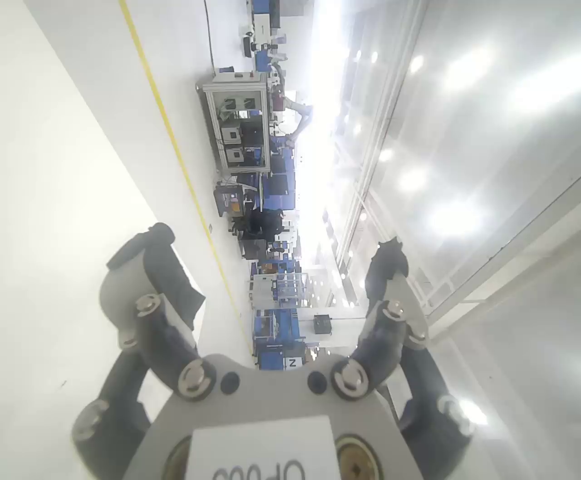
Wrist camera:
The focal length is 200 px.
the depth at the surface at x=273, y=227? Round it.
Answer:
~4.4 m
Which is the more distant of the surface at x=389, y=232 and the surface at x=401, y=37?
Answer:
The surface at x=389, y=232
Tell me whether the surface at x=64, y=139 is closer to the camera than the surface at x=408, y=217. Reply YES or NO.
Answer:
YES
Please report the distance between the lens and the surface at x=488, y=142. Round it.
Answer:
~3.7 m
how far between the surface at x=273, y=227 and the surface at x=401, y=37
Round it.
Answer:
~5.3 m
Is the surface at x=495, y=39 more distant from the camera than 8.3 m? Reply YES or NO.
Answer:
NO
